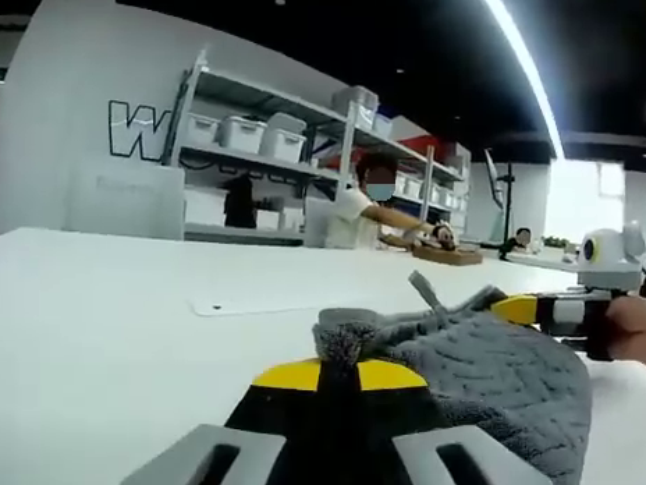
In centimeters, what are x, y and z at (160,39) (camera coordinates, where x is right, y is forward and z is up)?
(-157.9, 198.0, 188.8)

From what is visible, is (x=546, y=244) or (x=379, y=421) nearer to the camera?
(x=379, y=421)

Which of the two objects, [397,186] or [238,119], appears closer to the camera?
[238,119]

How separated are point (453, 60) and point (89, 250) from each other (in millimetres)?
3569

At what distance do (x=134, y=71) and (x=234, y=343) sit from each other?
9.334 feet

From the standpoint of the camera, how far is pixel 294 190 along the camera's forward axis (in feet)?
10.636

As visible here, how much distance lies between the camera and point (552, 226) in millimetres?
4005

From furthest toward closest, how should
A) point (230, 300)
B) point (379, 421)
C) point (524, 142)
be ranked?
point (524, 142) > point (230, 300) > point (379, 421)

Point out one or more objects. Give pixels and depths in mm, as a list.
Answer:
- grey towel (497, 375): 144 mm

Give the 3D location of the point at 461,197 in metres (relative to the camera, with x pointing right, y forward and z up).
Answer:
(2.255, 4.382, 0.723)

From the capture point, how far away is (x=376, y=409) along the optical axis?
74mm

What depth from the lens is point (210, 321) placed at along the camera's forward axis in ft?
1.073

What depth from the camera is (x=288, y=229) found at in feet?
8.995

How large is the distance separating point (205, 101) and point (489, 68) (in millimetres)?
3129

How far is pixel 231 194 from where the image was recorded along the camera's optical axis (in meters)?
2.512

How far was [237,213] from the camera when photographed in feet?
8.320

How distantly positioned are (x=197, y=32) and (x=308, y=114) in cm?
148.4

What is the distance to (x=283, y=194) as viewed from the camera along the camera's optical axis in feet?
10.374
